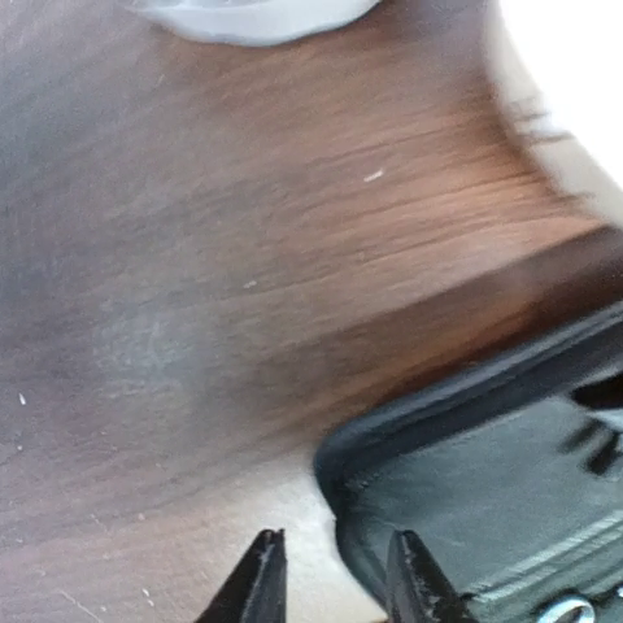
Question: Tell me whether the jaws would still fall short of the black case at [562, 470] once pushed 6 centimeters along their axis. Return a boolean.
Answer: False

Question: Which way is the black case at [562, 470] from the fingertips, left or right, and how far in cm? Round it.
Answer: 8 to the right

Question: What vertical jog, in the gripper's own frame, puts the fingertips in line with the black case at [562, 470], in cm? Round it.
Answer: 2 down

